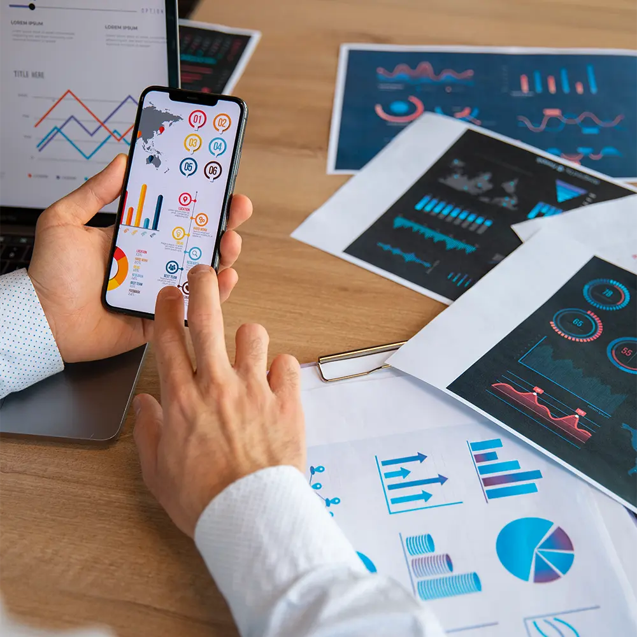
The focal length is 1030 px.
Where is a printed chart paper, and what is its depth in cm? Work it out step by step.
Pixel: (448, 205)
Edges: (292, 236), (631, 190)
Apparent size = √((631 - 292)² + (236 - 190)²) = 342 px
Actual size ≈ 27.6 cm
Depth = focal length · actual size / apparent size = 1030 · 27.6 / 342 = 83.1 cm
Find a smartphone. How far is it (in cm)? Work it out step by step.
Pixel: (173, 195)
Edges: (135, 315), (206, 93)
Apparent size = √((206 - 135)² + (315 - 93)²) = 233 px
Actual size ≈ 16.0 cm
Depth = focal length · actual size / apparent size = 1030 · 16.0 / 233 = 70.7 cm
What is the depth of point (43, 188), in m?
0.81
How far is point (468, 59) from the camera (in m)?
1.02
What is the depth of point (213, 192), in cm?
70.5
